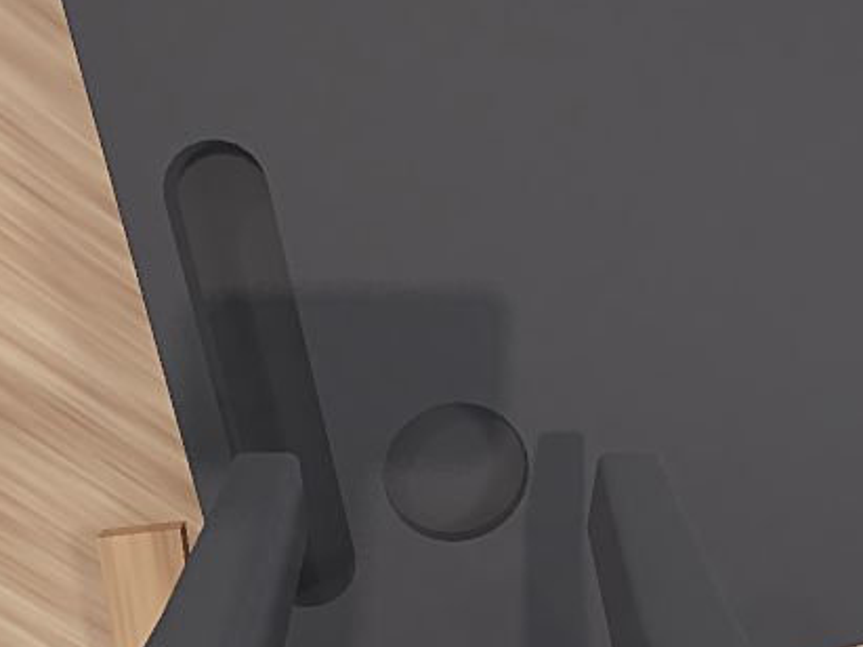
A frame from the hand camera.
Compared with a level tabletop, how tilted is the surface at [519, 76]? 0°
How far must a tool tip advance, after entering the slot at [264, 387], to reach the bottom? 8 millimeters
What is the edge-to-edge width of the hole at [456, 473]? 28 millimeters
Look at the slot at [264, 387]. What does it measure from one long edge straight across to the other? 18 millimeters
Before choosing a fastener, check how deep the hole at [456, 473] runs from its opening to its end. 4 millimeters
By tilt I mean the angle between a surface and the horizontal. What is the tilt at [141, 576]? 0°
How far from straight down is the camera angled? 11°
